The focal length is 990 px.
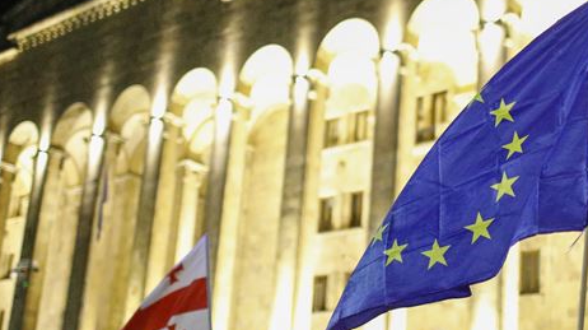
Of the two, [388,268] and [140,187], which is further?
[140,187]

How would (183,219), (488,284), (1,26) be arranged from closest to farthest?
(488,284), (183,219), (1,26)

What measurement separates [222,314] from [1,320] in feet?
53.9

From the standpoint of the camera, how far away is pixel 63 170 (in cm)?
4243

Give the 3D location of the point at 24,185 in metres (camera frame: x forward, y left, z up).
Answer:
(48.05, 12.74, -0.97)

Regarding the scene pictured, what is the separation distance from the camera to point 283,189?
31780 mm

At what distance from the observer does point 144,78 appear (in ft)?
124

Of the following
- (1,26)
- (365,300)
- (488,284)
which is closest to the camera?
(365,300)

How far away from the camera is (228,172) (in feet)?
111

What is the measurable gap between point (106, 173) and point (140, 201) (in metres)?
2.41

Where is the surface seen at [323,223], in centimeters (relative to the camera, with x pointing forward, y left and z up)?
(3617, -110, -214)

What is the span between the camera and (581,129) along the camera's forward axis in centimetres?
700

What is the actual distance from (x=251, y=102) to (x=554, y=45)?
28005 mm

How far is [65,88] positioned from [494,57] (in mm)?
20397

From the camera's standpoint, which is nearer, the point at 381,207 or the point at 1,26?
the point at 381,207

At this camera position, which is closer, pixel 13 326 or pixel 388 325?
pixel 388 325

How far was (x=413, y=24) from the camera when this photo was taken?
98.4 ft

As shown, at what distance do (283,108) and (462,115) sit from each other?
31.1 m

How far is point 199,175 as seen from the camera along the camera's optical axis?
131 feet

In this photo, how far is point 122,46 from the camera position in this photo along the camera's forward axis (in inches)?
1554

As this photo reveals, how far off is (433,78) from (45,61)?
1795 centimetres

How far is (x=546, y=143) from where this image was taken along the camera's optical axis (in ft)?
23.7

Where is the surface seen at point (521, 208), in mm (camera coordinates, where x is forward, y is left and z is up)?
(7118, -1652, -315)
